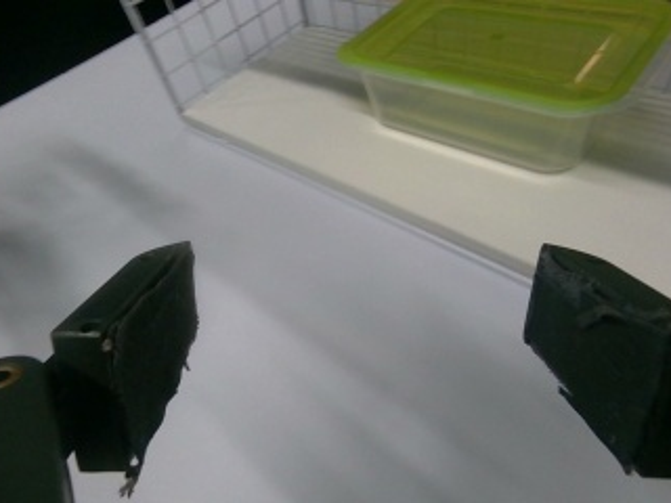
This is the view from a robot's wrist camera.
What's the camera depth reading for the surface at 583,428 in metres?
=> It's 0.174 metres away.
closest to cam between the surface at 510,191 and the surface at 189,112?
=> Going with the surface at 510,191.
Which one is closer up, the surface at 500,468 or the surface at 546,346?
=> That would be the surface at 546,346.
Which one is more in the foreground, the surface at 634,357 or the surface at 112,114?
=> The surface at 634,357 sits closer.
